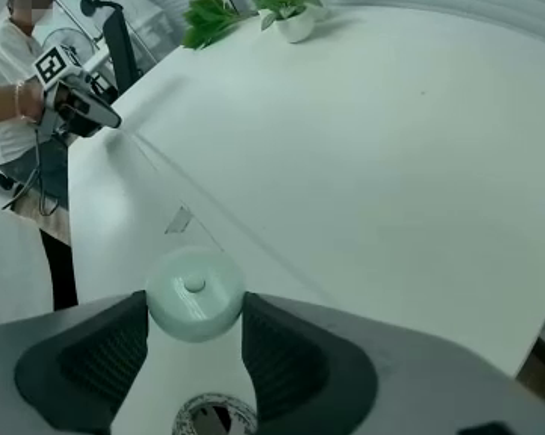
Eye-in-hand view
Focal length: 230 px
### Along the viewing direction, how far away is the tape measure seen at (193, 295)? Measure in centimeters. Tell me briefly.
9.5 centimeters, roughly.

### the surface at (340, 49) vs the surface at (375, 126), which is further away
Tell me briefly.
The surface at (340, 49), by depth.

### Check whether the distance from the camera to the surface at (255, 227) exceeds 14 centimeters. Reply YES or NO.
YES

